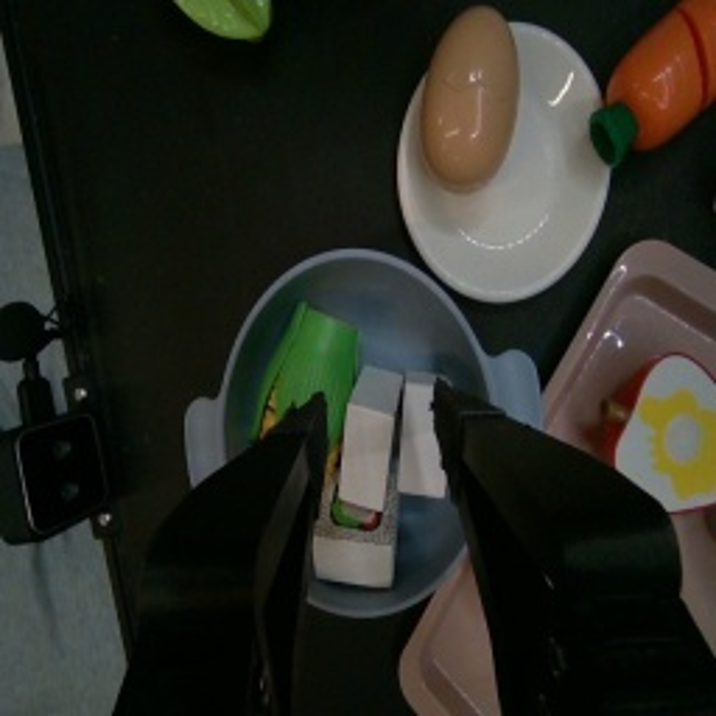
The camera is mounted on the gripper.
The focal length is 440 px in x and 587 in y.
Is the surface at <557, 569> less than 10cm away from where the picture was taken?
yes
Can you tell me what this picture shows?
A black two-fingered gripper reaches over a dark tabletop set with toy food, a white dish, a pink tray and a two-handled bowl.
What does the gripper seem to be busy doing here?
It seems to be picking up or placing a pale block-shaped item in the bowl.
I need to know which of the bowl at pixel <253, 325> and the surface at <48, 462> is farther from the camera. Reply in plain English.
The surface at <48, 462>, by depth.
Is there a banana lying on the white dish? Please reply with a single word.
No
